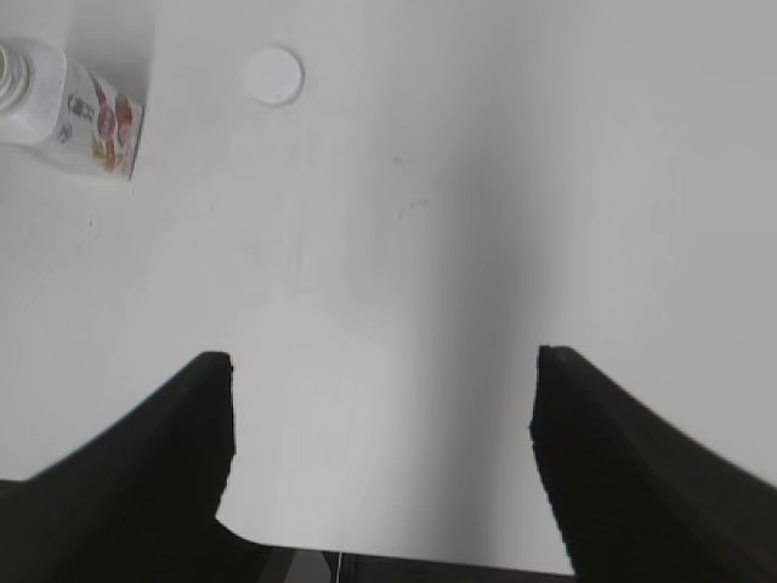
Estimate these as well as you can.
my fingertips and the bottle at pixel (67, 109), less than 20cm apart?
No

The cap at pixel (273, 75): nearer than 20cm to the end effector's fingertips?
No

